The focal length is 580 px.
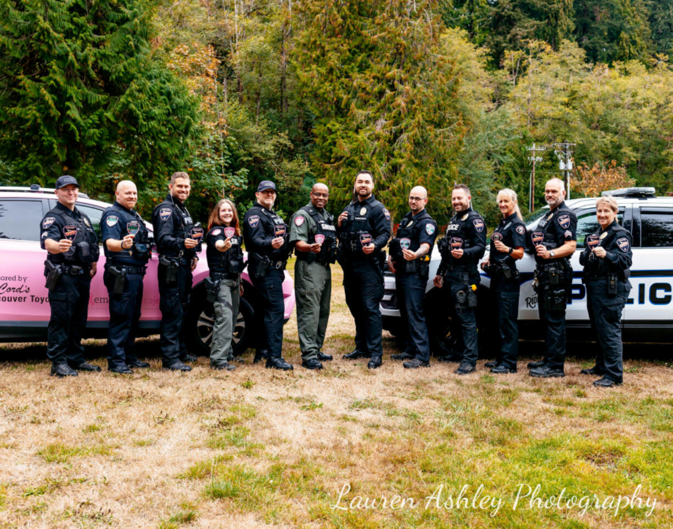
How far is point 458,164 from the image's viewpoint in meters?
34.2

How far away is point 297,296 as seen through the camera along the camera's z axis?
6.41m

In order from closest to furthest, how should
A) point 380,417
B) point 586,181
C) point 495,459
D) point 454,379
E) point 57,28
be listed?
point 495,459, point 380,417, point 454,379, point 57,28, point 586,181

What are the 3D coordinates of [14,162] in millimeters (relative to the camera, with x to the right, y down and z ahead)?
(-8378, -2657, 15117)

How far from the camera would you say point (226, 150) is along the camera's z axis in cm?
2983

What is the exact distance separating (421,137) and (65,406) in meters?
26.7

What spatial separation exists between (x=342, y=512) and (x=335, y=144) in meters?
28.7

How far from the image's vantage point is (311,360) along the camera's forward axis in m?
6.25

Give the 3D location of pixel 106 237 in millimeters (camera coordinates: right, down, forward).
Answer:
(-2217, -264, 5594)

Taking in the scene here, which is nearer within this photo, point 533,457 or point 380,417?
point 533,457

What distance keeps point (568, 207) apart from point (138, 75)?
12.8 metres

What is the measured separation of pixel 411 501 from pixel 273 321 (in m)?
3.20

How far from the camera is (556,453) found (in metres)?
3.87

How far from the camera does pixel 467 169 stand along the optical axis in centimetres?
3991

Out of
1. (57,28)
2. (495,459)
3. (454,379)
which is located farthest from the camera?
(57,28)

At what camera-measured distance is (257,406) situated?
4.88 metres

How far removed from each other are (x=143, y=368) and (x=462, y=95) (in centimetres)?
3552

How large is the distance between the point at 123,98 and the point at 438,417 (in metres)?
13.4

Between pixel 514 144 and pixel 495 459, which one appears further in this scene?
pixel 514 144

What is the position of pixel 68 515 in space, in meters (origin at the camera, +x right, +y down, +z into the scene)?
(-1.39, 1.30, 3.02)

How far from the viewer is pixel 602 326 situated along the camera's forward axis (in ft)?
18.5

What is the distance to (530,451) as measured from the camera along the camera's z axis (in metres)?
3.90

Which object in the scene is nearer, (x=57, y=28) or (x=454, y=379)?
(x=454, y=379)
